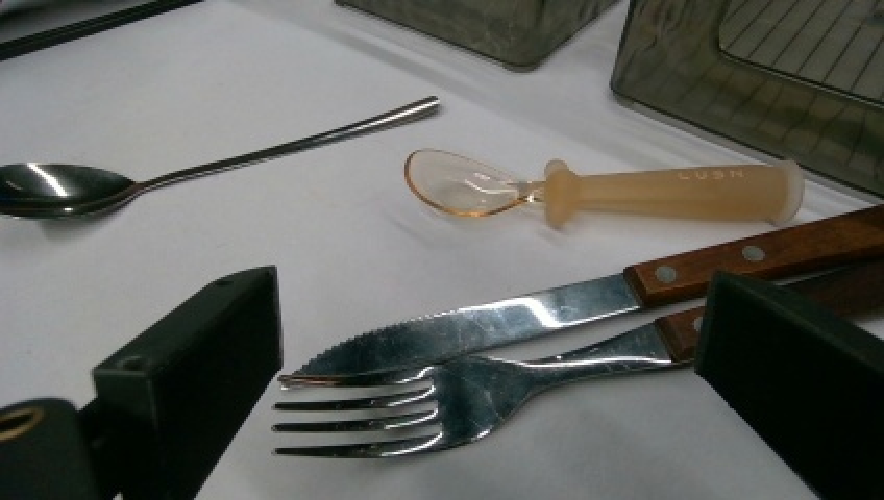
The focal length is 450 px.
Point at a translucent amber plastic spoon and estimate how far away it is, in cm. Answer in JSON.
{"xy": [728, 192], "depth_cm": 14.6}
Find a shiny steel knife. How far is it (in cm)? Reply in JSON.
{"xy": [832, 242], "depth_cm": 13.3}
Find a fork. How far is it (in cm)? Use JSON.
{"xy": [474, 390], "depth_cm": 12.4}
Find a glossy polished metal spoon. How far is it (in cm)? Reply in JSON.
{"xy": [46, 190], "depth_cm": 17.5}
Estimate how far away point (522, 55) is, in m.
0.210
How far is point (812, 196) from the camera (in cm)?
15.6
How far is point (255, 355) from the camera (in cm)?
7.3
